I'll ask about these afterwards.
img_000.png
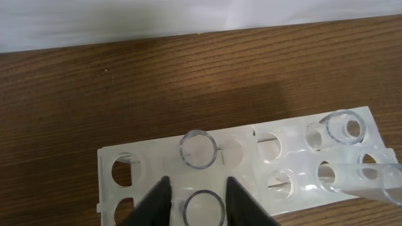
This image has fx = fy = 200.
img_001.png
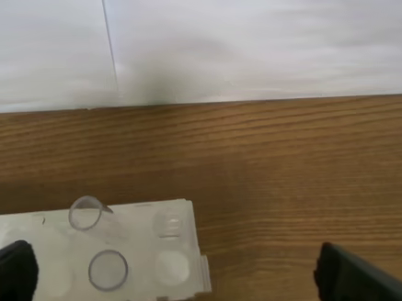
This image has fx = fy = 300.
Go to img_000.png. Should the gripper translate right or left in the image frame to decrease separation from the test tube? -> Right.
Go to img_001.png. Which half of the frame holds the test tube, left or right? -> Left.
